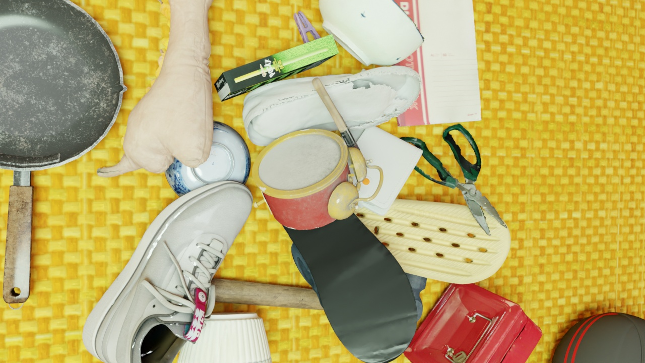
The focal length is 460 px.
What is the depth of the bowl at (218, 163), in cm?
58.8
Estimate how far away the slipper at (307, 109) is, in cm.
61.8
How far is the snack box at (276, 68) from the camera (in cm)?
59.5
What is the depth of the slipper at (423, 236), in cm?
68.0
